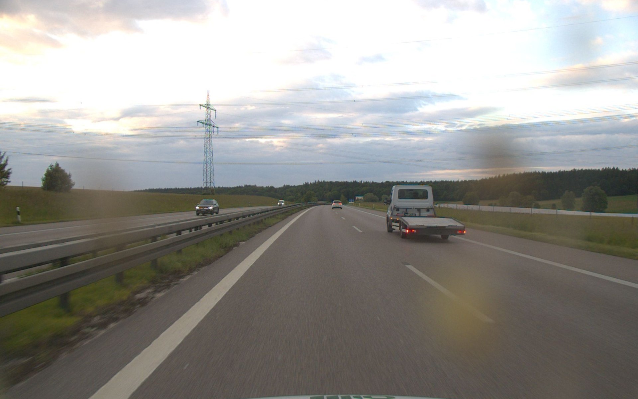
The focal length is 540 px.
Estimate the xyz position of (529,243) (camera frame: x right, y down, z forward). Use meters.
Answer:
(7.52, 1.66, 19.68)

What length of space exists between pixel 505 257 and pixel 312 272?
20.2 ft

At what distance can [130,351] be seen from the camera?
536 cm

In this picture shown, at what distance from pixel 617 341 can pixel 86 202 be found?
5856cm

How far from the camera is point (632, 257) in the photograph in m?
15.2

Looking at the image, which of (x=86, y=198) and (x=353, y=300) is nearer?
(x=353, y=300)

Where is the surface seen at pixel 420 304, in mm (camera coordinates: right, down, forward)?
(1438, 1536, 8022)

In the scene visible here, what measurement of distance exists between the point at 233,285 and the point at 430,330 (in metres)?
4.19

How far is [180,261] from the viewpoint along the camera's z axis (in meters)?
12.0

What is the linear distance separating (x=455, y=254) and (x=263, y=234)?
10.1 metres

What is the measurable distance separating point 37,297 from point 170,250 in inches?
206

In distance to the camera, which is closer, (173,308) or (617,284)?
(173,308)

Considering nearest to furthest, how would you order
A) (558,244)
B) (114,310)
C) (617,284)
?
(114,310)
(617,284)
(558,244)

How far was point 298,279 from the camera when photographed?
406 inches

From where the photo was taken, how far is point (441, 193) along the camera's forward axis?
23.7 m

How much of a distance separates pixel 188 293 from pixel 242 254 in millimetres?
5994

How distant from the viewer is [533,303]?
26.9ft

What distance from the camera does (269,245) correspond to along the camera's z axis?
1741 cm

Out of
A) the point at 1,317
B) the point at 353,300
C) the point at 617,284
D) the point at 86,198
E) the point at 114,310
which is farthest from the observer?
the point at 86,198

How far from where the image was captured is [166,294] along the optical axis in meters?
8.78

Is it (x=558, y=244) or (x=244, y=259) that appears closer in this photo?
(x=244, y=259)

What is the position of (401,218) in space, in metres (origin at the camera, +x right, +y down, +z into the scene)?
(3.15, 0.86, 21.78)

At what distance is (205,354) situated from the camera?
207 inches
